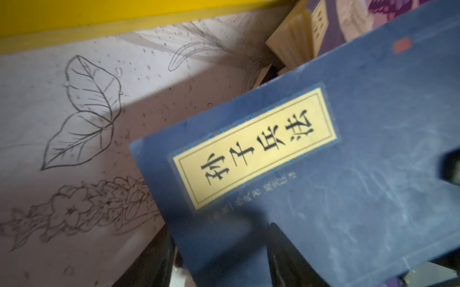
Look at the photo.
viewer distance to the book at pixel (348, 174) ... 96 millimetres
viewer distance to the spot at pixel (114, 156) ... 105 millimetres
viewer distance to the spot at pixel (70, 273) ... 90 millimetres
